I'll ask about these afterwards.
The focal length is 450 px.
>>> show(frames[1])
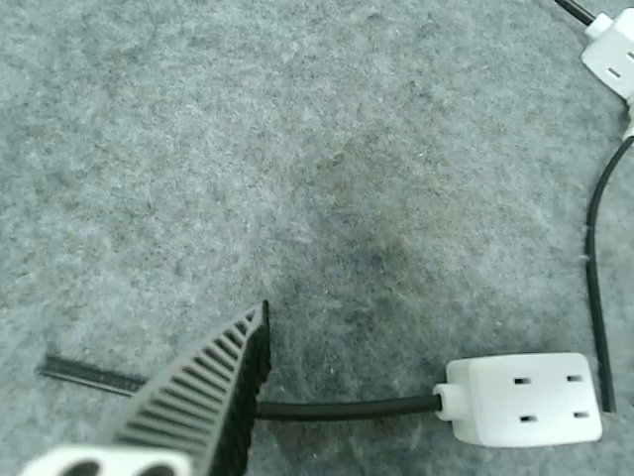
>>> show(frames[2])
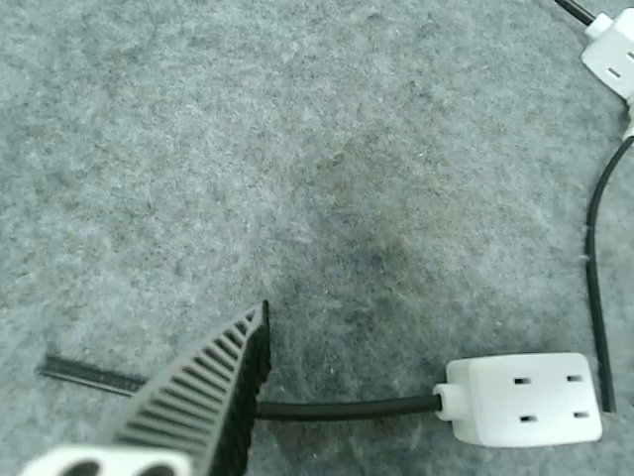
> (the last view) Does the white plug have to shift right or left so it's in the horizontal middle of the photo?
left
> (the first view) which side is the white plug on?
right
